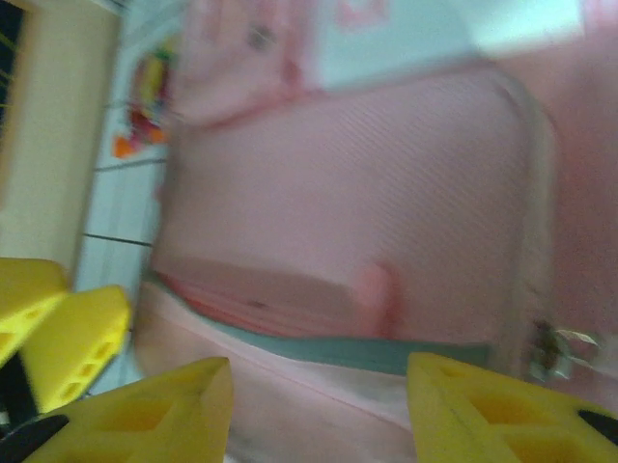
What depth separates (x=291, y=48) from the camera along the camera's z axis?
0.18 m

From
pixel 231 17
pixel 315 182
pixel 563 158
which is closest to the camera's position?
pixel 563 158

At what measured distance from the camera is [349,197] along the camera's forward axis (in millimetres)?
154

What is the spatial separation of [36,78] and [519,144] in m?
0.72

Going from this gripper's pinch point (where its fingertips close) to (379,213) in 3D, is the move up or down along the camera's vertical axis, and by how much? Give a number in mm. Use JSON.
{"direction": "up", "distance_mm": 43}

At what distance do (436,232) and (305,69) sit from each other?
10.1 centimetres

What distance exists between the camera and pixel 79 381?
18.7 cm

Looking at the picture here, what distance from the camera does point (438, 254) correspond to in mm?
126

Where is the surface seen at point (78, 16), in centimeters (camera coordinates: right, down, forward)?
(-38.6, -36.8, 63.4)

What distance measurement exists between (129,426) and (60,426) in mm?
13

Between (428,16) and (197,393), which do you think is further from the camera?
(428,16)

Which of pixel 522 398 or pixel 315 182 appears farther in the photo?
pixel 315 182

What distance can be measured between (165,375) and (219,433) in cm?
1.8

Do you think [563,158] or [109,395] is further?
[563,158]

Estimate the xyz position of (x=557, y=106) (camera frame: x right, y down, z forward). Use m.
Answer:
(0.074, -0.038, 0.112)

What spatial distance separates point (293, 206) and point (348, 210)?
3.1cm

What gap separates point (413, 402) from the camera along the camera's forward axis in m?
0.09

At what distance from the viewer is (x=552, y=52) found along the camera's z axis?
0.11m

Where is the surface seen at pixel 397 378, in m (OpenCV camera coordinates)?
(0.029, 0.047, 0.123)

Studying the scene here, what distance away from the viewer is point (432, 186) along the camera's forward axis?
0.430ft

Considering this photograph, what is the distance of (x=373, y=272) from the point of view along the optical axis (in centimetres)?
14.1

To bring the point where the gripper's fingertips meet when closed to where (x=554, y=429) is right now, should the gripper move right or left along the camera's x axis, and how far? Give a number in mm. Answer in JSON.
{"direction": "right", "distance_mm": 36}

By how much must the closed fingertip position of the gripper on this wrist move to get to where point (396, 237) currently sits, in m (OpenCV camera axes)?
(0.029, -0.034, 0.044)

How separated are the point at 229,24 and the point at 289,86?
8.5 centimetres

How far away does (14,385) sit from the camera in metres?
0.18

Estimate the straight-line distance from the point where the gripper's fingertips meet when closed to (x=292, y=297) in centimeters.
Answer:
7.3

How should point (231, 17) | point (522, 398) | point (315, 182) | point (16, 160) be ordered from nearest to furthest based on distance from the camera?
point (522, 398)
point (315, 182)
point (231, 17)
point (16, 160)
